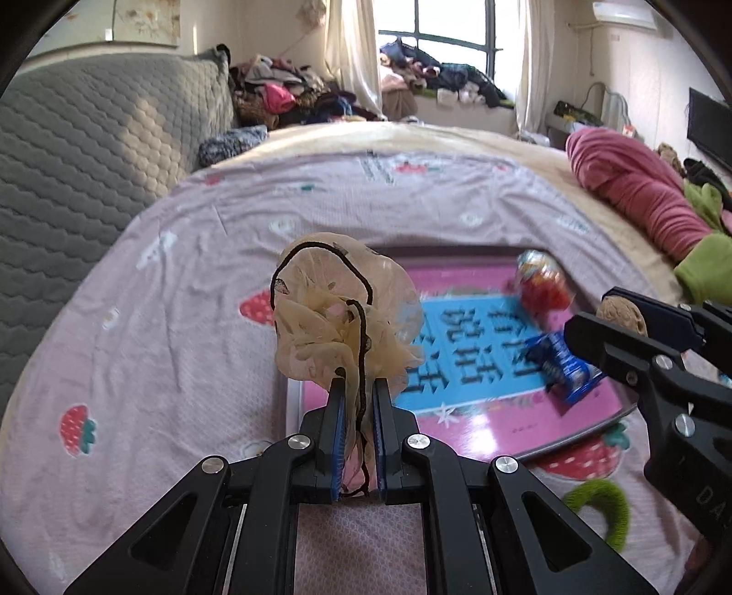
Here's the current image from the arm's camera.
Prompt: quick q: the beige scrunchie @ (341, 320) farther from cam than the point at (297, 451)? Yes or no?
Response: Yes

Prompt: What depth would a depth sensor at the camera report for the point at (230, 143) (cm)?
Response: The point at (230, 143) sits about 81.9 centimeters away.

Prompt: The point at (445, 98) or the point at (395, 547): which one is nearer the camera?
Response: The point at (395, 547) is closer to the camera.

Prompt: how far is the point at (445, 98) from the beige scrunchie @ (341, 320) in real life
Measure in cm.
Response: That's roughly 278.6 centimeters.

